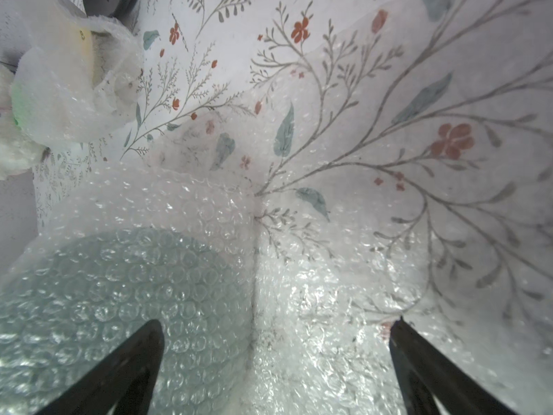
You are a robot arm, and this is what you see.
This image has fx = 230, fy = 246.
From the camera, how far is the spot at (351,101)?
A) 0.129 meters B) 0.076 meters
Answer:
A
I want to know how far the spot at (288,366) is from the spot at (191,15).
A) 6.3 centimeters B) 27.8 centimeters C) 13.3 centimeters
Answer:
B
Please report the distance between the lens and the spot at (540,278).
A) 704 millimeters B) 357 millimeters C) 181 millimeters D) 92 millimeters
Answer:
D
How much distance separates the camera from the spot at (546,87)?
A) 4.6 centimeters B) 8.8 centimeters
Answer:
B
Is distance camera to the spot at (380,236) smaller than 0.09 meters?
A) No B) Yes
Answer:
A
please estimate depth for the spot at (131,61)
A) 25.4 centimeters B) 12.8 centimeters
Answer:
A
